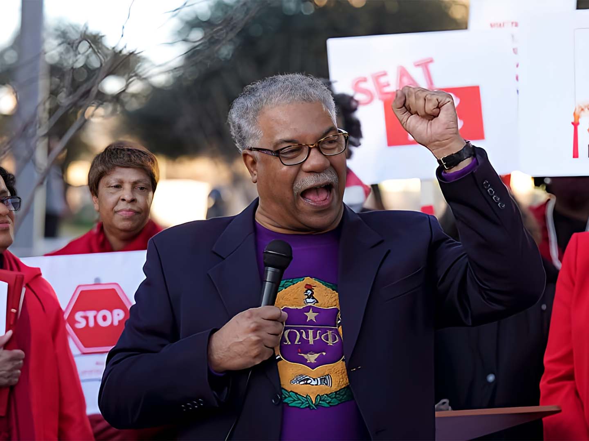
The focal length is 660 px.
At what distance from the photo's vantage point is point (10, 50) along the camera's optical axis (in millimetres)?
3254

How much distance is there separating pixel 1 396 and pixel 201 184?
1279 mm

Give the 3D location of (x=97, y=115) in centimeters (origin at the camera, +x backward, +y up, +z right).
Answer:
(-328, 52, -97)

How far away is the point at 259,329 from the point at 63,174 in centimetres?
180

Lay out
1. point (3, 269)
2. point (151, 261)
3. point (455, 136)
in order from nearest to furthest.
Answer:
1. point (455, 136)
2. point (151, 261)
3. point (3, 269)

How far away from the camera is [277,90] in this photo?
2314 millimetres

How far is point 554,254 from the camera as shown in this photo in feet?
10.6

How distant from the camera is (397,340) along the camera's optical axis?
6.97ft

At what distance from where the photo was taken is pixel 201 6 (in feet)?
10.9

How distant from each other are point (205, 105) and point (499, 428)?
82.9 inches

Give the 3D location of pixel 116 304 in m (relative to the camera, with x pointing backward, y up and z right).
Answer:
(-3.22, -0.41, -0.86)

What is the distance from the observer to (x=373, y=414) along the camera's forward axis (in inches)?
79.7

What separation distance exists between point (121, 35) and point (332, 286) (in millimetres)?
1881

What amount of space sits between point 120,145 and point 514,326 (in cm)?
210

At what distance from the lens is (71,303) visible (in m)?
3.21

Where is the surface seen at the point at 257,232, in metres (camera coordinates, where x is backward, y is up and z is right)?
(-2.38, -0.04, -0.13)

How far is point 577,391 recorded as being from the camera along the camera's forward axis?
2953 mm

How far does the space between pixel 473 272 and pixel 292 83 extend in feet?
2.98

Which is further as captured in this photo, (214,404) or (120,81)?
(120,81)

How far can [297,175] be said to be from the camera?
7.21 ft

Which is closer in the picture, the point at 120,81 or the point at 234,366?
the point at 234,366

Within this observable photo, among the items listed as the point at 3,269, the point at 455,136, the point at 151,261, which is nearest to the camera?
the point at 455,136

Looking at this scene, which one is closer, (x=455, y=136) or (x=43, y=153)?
(x=455, y=136)
